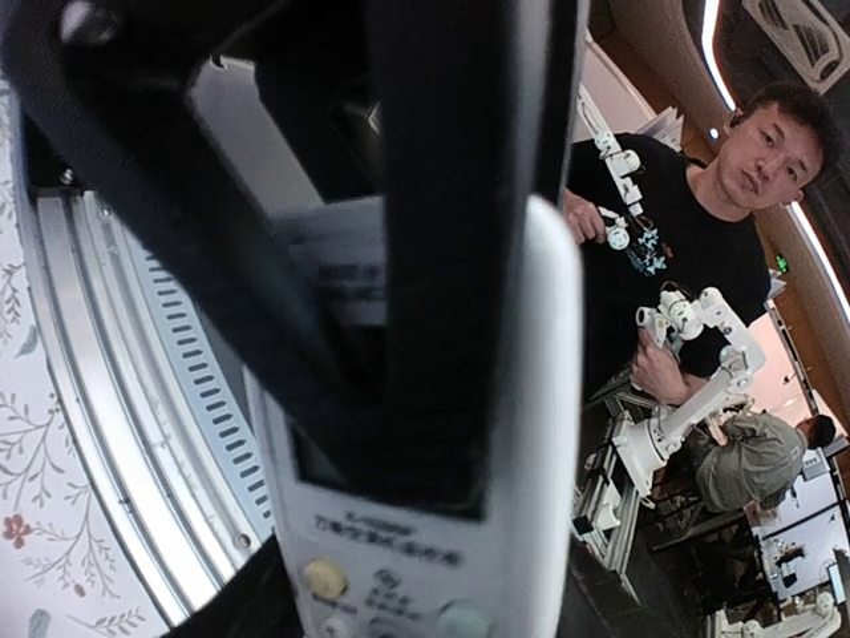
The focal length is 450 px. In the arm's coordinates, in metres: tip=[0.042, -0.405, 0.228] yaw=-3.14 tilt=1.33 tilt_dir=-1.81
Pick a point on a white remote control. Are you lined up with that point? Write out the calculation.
White remote control: at (379, 570)
Going straight down, the gripper lands at: (159, 591)
Gap right in the picture ~ -0.028 m, after correcting for the viewing angle (in raw pixels, the point is right of the landing spot)
Gap up in the picture ~ -0.014 m, after correcting for the viewing angle (in raw pixels, the point is above the landing spot)
Picture right, in the arm's axes = (cos(yaw), sin(yaw)) = (cos(-3.14), sin(-3.14)) = (-1.000, -0.002)
Picture up, in the arm's axes = (-sin(yaw), cos(yaw)) = (0.002, -1.000)
Move = gap right * picture right + gap up * picture up = -0.028 * (-1.000, -0.002) + (-0.014) * (0.002, -1.000) = (0.028, 0.014) m
Goal = tip + move = (0.042, -0.405) + (0.028, 0.014) = (0.070, -0.391) m
Distance to move = sqrt(0.028**2 + 0.014**2) = 0.031 m
Lined up (within 0.02 m)? 0.031 >= 0.02, so no
